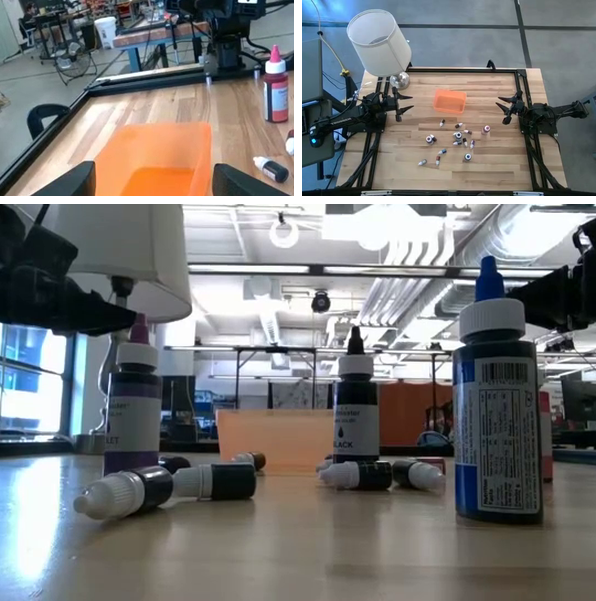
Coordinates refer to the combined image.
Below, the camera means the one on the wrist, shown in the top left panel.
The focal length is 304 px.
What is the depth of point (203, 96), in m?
0.645
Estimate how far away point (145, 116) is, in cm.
61.4
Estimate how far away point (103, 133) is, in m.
0.585
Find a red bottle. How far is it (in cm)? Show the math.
Pixel: (275, 86)
Opposite edges: (276, 45), (276, 122)
Span in pixels = 122 - 45 = 77 px
Actual span: about 12.0 cm
Depth = focal length * actual span / span in pixels = 304 * 12.0 / 77 = 47.4 cm
